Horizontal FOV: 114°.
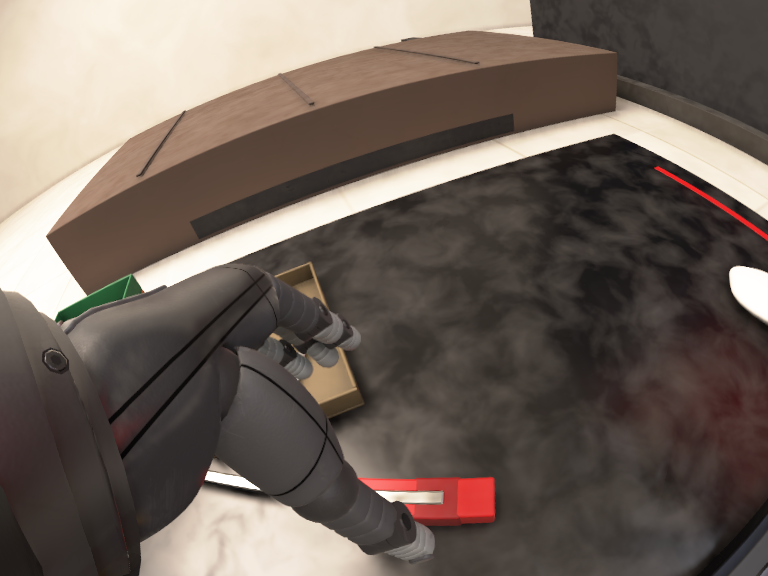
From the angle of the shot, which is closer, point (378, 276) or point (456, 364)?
point (456, 364)

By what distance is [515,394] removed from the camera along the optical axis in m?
0.275

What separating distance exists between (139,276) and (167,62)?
183.6 cm

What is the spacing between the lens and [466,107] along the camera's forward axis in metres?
0.604

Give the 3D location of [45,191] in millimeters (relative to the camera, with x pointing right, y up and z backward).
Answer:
(-2146, 612, -1735)

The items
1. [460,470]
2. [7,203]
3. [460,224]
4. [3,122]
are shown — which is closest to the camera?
[460,470]

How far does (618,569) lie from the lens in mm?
161

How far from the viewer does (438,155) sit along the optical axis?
0.644 m

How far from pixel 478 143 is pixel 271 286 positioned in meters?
0.636

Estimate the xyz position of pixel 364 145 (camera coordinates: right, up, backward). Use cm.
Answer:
(-3.1, 22.8, -59.0)

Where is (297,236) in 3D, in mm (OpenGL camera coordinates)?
(-116, 69, -507)

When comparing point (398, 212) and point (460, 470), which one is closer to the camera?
point (460, 470)

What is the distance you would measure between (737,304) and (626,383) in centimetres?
17.4

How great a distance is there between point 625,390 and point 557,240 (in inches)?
7.72

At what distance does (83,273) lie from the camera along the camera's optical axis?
0.530 m

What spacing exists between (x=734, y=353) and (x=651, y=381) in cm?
9.9

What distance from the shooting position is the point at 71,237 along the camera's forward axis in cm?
48.8

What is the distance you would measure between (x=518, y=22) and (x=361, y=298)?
8.979ft

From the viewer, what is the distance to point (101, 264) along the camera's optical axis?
53.7 centimetres

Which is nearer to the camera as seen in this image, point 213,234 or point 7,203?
point 213,234

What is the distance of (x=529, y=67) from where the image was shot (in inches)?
23.15

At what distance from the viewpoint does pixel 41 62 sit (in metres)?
1.307

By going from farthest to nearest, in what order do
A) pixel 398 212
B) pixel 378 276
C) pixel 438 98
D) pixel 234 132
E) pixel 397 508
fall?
pixel 438 98, pixel 234 132, pixel 398 212, pixel 378 276, pixel 397 508
